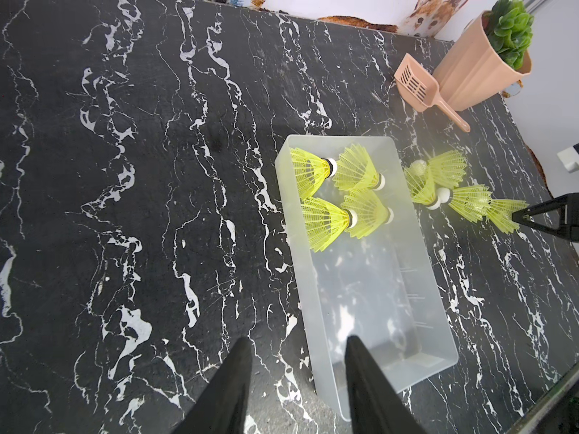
z offset point (481, 69) from point (12, 157)	17 cm
viewer distance to point (523, 156)	57 cm
farther from viewpoint point (125, 288) vs the storage box located at (367, 293)	the storage box located at (367, 293)
depth to point (186, 101)	32 cm
